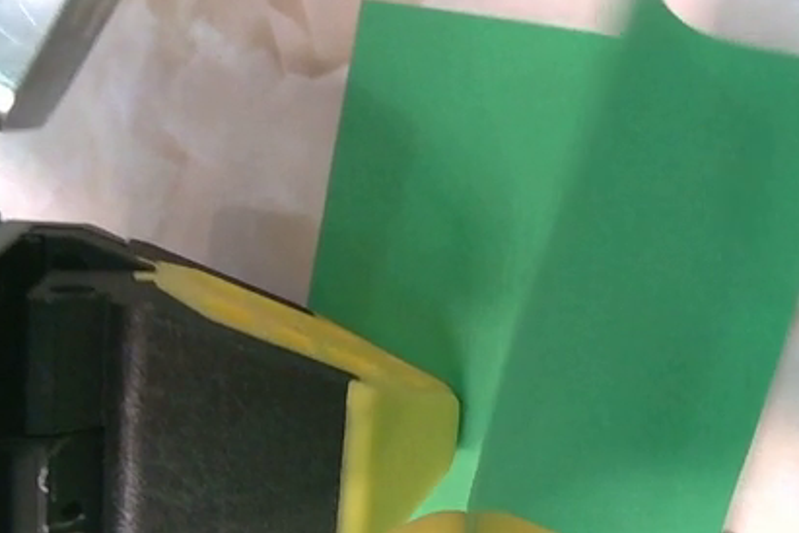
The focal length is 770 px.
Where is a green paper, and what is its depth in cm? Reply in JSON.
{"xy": [574, 218], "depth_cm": 13.9}
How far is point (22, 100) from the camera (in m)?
0.090
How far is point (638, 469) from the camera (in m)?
0.137
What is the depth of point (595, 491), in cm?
14.0
